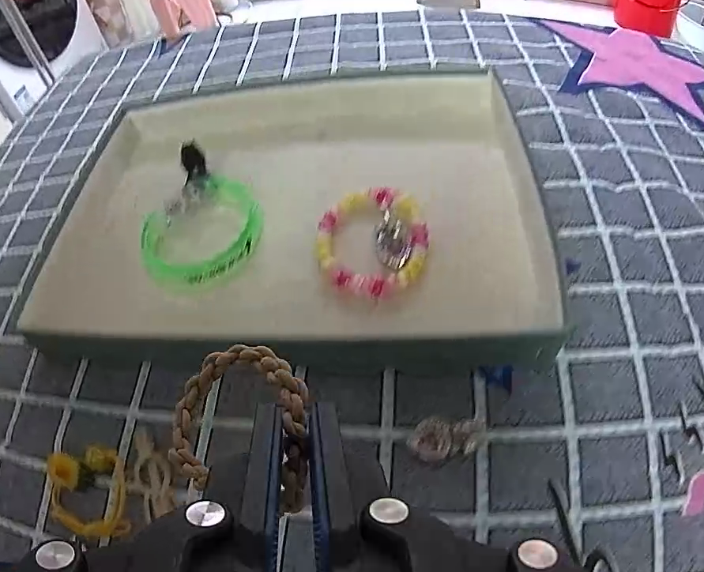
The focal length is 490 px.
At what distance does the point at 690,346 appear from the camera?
212 mm

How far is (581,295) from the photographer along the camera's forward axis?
23.9 centimetres

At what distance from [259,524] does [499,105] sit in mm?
302

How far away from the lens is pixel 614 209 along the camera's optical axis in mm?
269

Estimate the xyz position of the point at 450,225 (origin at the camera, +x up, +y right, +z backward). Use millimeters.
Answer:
(34, 57, -273)

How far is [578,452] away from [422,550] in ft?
0.534

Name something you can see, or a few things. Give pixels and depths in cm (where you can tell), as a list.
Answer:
- pink-and-yellow bead bracelet (371, 252)
- yellow cord (87, 489)
- dark clip (191, 159): 29.5 cm
- green bangle (203, 240)
- tray (529, 201): 26.0 cm

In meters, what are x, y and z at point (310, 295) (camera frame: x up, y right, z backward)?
(-0.005, -0.022, -0.255)

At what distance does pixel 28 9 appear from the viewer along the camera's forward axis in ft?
3.913

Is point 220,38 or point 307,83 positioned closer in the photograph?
point 307,83

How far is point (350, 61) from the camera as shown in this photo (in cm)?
39.6

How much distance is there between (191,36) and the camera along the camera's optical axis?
47.7 cm

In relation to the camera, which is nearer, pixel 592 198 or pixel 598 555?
pixel 598 555

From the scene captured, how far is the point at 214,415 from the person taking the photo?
222mm

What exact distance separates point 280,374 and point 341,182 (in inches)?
7.61

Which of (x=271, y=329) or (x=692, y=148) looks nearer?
(x=271, y=329)

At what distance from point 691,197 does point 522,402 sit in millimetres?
202

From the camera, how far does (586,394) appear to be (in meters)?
0.208
